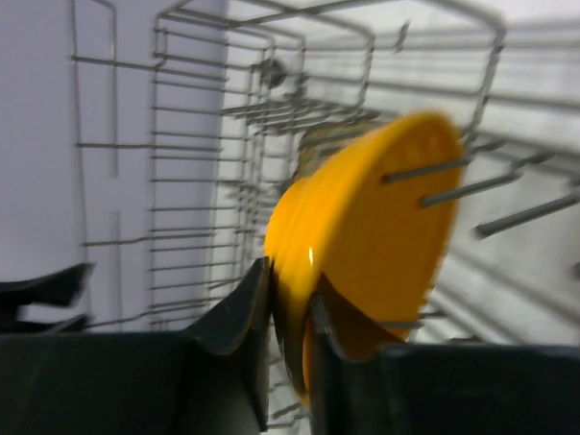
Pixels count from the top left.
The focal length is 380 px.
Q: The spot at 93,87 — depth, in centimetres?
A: 67.8 cm
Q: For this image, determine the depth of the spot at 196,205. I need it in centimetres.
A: 84.7 cm
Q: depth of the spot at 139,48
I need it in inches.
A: 27.1 in
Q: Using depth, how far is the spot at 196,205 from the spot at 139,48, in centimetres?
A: 33.1 cm
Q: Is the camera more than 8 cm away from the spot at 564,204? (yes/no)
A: yes
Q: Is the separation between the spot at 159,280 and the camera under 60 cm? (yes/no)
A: no
